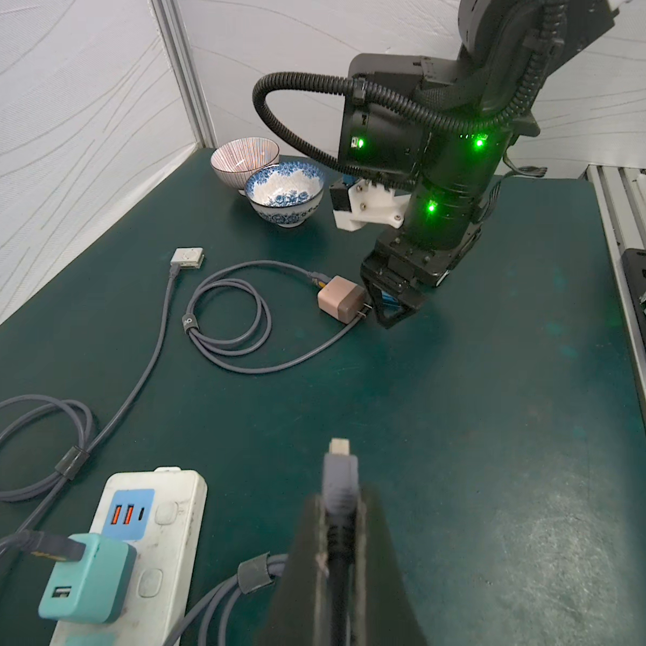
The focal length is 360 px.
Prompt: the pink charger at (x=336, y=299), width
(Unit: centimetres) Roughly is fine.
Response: About 5 cm across.

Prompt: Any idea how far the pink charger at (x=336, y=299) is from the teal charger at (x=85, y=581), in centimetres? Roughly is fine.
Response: Somewhere around 30 cm.

